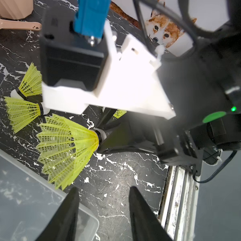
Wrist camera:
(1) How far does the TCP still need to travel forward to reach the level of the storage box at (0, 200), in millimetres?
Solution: 86 mm
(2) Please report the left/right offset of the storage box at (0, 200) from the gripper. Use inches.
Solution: left: 7.2 in
